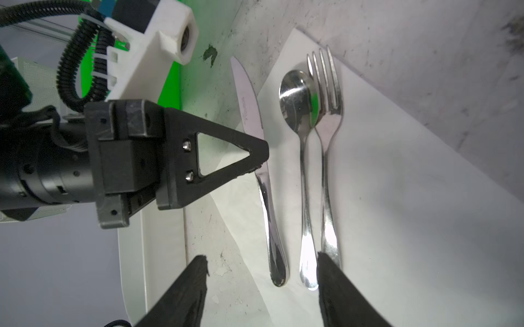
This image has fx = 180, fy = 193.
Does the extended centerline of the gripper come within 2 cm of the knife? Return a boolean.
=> False
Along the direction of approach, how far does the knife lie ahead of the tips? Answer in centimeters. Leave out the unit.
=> 9.8
